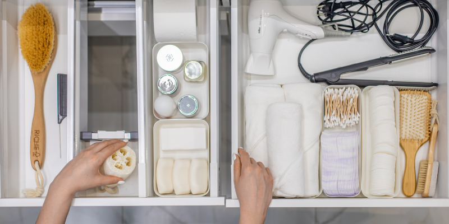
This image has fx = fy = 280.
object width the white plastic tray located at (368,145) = 3.0 inches.
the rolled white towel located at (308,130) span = 9.2 inches.
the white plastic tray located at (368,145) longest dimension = 9.4 inches.
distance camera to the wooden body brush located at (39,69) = 24.5 inches.
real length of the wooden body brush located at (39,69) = 16.6 inches.
